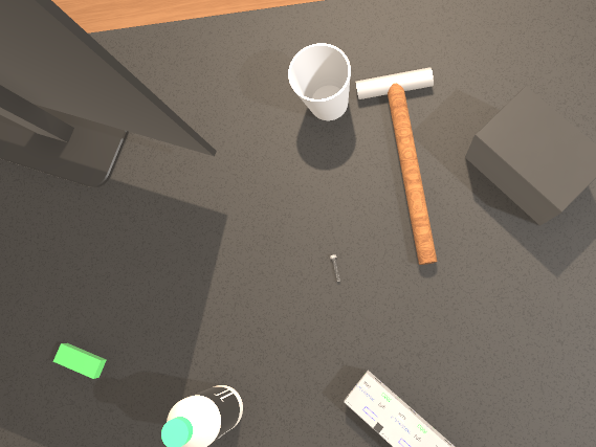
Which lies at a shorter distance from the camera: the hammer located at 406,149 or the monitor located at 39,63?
the monitor
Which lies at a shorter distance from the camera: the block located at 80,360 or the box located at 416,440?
the box
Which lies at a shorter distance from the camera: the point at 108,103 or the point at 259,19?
the point at 108,103
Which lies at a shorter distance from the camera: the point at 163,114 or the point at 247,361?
the point at 163,114
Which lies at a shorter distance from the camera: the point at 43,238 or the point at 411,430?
the point at 411,430
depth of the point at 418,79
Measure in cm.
72.7 cm
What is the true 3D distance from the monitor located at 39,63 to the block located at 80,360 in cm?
42.7 cm
